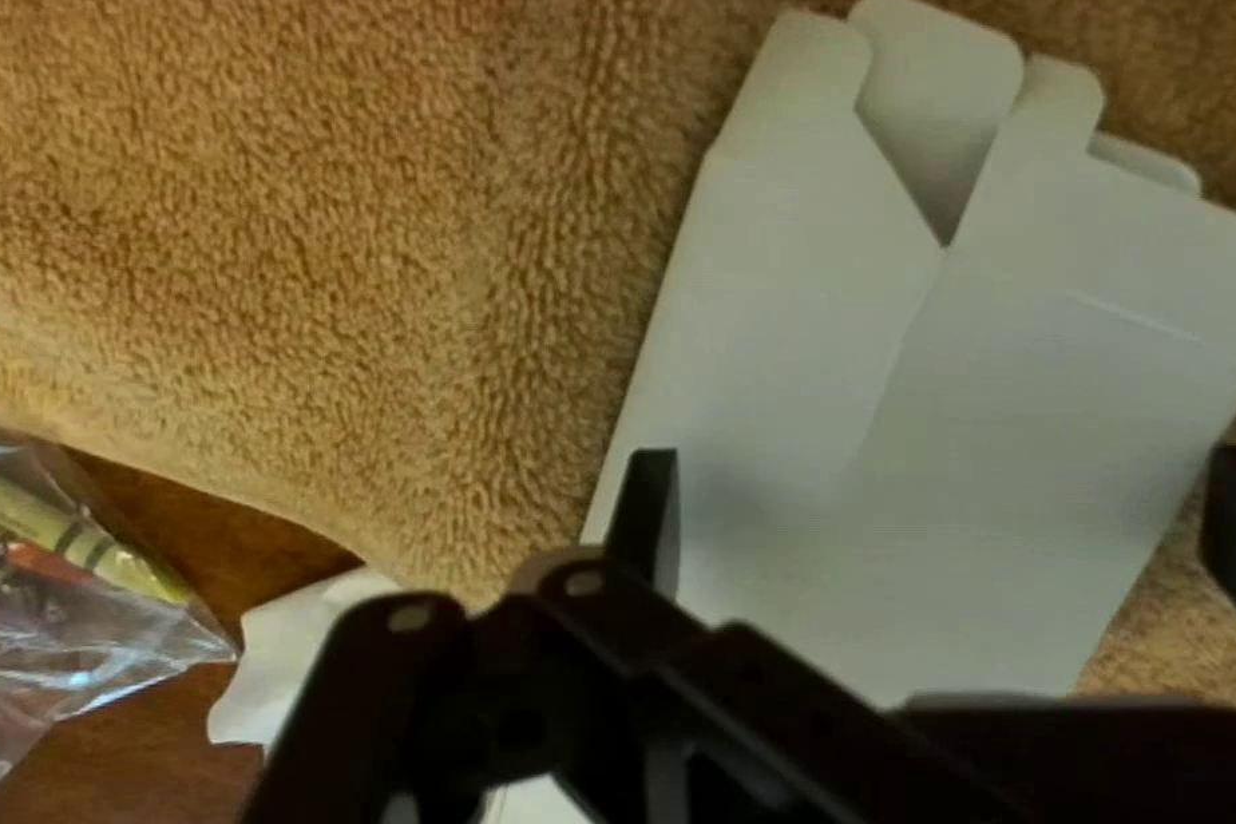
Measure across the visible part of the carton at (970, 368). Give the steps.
Real span ≈ 8.9 cm
Edge pixels: (678, 231), (1199, 476)
Span in the image = √((1199 − 678)² + (476 − 231)²) = 576 px
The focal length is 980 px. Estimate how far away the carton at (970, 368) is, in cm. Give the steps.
Depth = focal length × real span / span in the image = 980 × 8.9 / 576 = 15.1 cm
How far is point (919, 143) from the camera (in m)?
0.143
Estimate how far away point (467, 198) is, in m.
0.167
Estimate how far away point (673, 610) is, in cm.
11.0
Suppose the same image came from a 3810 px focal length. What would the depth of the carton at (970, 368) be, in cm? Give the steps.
Depth = focal length × real span / span in the image = 3810 × 8.9 / 576 = 58.9 cm
